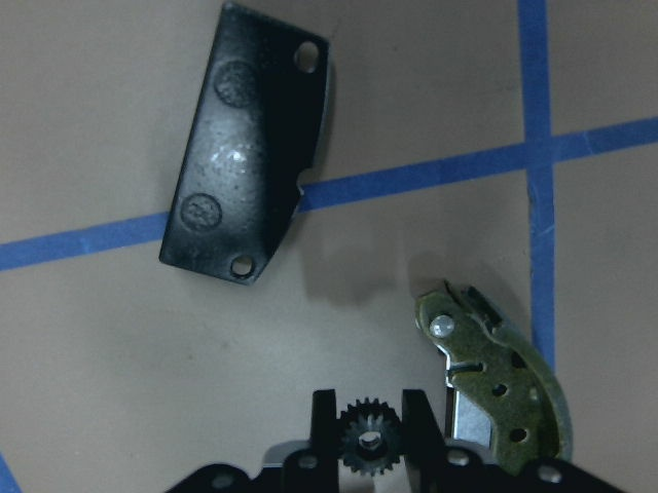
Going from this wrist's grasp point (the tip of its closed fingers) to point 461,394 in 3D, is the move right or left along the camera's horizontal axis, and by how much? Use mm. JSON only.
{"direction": "right", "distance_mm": 40}

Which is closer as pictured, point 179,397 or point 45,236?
point 45,236

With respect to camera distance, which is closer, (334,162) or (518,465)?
(334,162)

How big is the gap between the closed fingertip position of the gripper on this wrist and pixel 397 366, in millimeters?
46

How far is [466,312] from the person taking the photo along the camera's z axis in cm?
17.4

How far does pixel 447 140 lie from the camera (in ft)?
0.563

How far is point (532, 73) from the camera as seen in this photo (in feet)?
0.546

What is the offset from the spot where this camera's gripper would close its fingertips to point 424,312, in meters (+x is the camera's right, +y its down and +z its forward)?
(0.022, -0.034, 0.017)

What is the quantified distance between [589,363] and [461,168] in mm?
111

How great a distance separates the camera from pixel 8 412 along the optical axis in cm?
19.4

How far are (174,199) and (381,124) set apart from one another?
0.250 feet

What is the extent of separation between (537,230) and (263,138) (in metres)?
0.111

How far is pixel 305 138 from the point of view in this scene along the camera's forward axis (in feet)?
0.518

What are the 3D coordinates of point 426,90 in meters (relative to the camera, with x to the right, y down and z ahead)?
(0.033, -0.055, 0.165)

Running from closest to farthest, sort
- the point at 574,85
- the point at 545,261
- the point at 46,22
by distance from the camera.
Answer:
the point at 46,22, the point at 574,85, the point at 545,261

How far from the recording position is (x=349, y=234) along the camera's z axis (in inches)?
7.12

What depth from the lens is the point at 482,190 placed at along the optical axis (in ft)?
0.589

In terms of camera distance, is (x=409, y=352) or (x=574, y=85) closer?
(x=574, y=85)

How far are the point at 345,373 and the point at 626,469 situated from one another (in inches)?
6.18

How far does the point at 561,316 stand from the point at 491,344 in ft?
0.141

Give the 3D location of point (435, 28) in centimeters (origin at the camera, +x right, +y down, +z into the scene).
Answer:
(3.4, -7.3, 15.9)

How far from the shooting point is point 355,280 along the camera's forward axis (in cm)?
18.7

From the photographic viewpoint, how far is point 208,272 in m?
0.171

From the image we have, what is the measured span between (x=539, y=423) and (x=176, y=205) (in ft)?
0.545

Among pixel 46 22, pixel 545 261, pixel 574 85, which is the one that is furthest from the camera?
pixel 545 261

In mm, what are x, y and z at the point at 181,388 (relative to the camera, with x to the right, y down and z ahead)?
(-62, 58, 198)

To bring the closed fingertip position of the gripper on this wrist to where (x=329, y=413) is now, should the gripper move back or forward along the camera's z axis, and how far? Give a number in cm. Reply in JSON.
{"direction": "back", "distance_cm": 2.0}
